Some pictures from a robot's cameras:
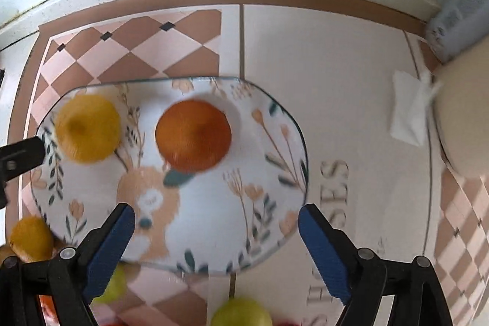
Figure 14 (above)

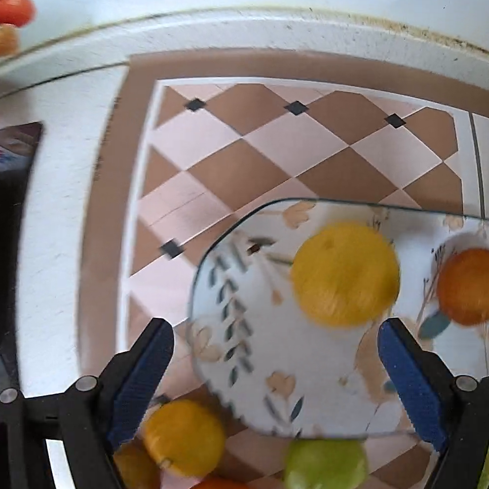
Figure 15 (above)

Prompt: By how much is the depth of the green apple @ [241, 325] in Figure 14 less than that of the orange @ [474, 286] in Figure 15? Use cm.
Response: 2 cm

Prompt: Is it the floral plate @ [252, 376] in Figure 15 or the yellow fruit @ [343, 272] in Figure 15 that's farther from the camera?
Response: the floral plate

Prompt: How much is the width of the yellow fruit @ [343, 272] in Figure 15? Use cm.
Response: 6 cm

